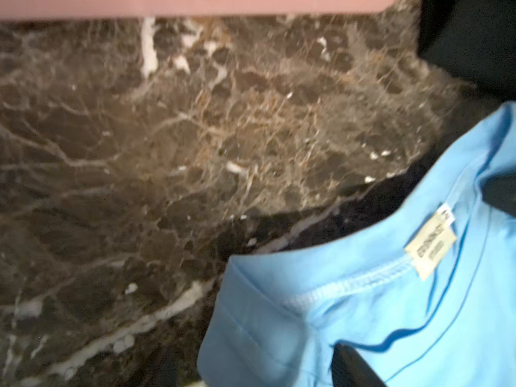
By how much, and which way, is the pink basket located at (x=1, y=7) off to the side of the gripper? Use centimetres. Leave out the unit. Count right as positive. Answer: -8.5
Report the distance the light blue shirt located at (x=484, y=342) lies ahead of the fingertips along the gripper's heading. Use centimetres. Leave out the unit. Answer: 3.9
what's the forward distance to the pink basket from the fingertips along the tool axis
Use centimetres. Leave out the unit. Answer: 4.4
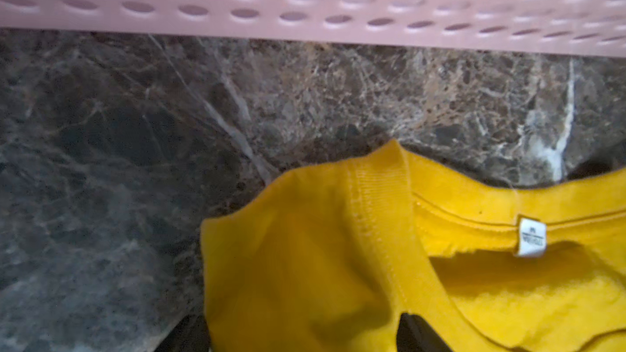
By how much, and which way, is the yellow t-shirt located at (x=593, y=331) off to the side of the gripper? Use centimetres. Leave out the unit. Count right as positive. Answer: 13.9
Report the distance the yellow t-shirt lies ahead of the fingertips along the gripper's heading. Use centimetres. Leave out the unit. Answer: 2.9
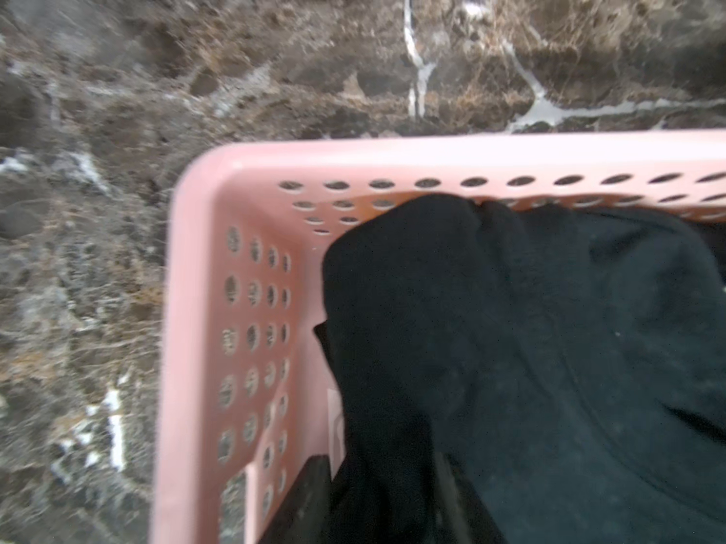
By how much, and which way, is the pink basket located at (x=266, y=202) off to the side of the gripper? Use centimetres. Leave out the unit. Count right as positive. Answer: -3.9
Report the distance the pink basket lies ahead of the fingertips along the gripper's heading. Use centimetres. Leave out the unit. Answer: 4.9
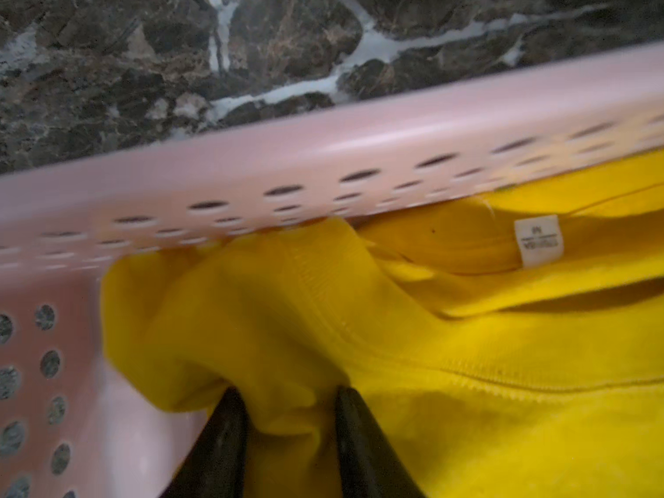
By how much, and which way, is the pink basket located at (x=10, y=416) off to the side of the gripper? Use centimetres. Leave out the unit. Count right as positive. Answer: -8.1
